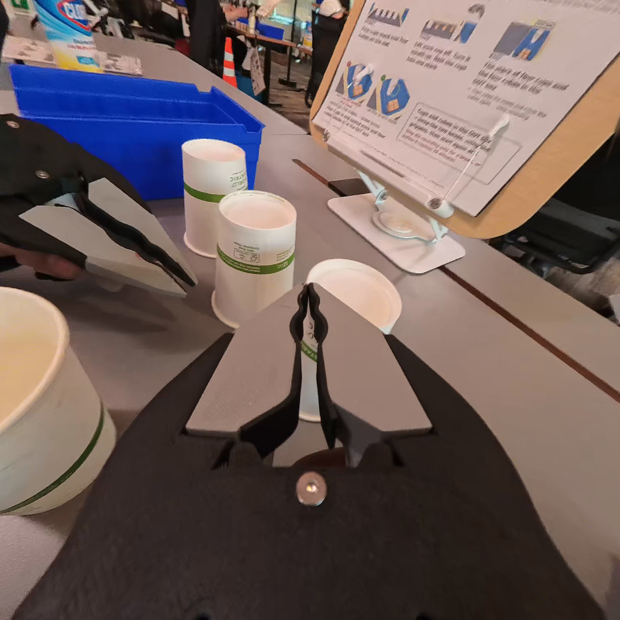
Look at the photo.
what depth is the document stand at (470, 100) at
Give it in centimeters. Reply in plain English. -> Somewhere near 26.8 centimeters.
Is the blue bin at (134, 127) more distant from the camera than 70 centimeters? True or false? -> false
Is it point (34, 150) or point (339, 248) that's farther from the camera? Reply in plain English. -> Point (339, 248), I'd say.
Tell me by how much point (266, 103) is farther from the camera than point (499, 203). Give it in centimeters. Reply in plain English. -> Point (266, 103) is farther by 359.6 centimeters.
